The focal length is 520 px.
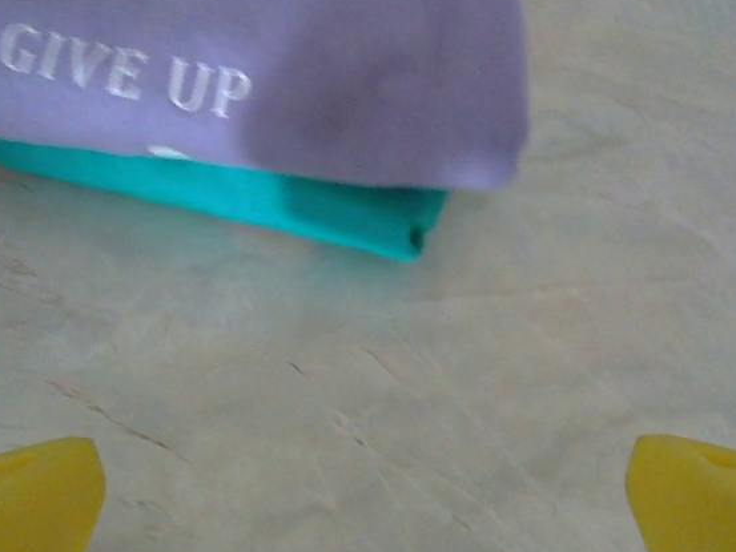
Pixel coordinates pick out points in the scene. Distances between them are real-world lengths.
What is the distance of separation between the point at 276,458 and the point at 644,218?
0.157 meters

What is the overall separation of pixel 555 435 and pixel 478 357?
0.030 m

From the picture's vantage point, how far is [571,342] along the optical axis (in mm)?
163

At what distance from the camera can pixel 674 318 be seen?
0.172 meters

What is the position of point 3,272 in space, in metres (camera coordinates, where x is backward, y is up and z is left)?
(-0.160, 0.001, 0.114)

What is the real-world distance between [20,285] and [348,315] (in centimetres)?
10.1

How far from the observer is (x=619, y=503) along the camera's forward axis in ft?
0.451

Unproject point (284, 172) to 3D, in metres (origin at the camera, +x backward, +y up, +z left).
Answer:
(-0.137, 0.027, 0.022)

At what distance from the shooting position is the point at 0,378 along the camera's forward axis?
14.1 cm

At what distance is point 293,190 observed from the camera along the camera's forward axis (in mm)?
151

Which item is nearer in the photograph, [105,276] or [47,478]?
[47,478]

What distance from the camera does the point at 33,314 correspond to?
15.3 cm

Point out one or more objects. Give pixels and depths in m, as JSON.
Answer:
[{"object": "teal-green garment", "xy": [328, 208], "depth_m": 0.152}, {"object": "t-shirt", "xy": [341, 55], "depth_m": 0.134}]

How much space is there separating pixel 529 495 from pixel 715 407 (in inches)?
2.61

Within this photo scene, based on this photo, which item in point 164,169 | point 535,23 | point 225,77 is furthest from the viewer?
point 535,23

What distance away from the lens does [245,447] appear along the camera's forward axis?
0.450 ft

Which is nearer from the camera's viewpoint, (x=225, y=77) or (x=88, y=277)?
(x=225, y=77)

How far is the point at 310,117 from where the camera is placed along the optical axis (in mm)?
132
